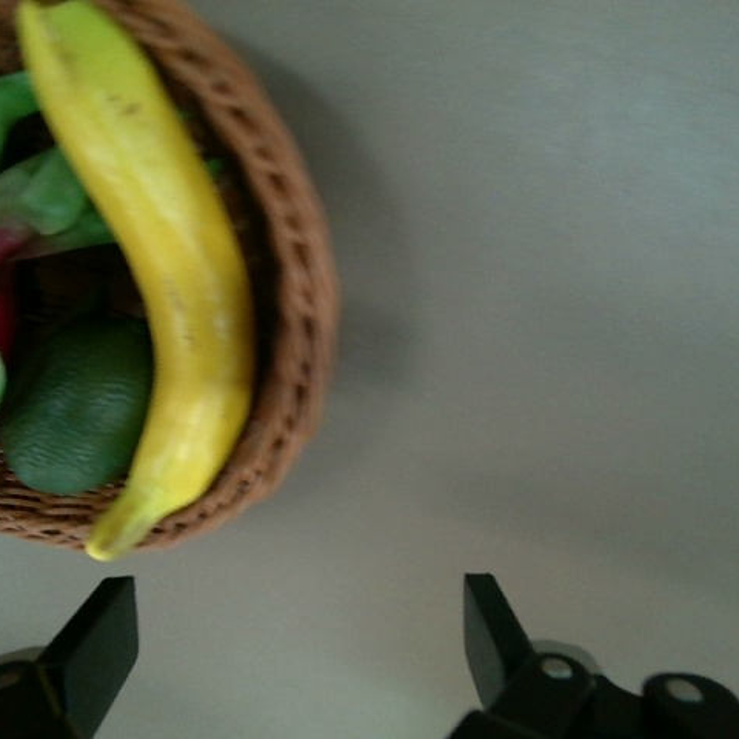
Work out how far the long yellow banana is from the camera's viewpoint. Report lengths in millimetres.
~187 mm

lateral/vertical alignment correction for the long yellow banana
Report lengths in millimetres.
62 mm left, then 139 mm up

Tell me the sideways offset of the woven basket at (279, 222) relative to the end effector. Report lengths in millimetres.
9 mm left

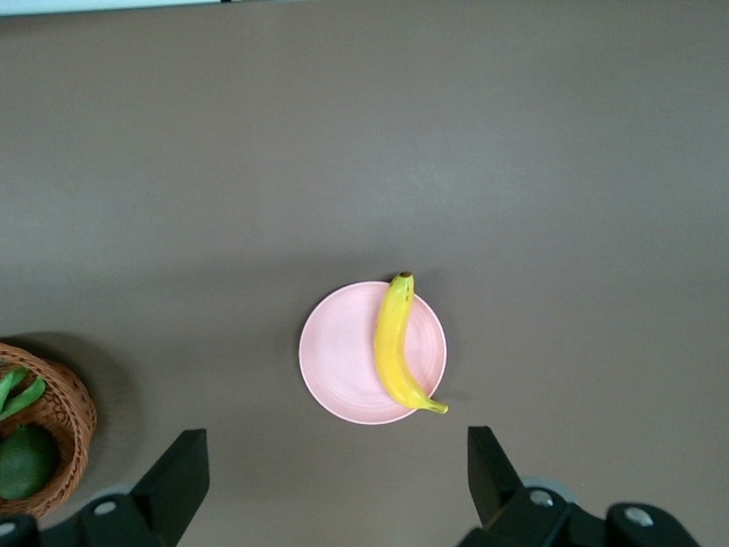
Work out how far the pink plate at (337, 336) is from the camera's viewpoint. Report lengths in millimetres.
~603 mm

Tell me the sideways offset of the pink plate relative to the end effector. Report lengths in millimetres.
26 mm left

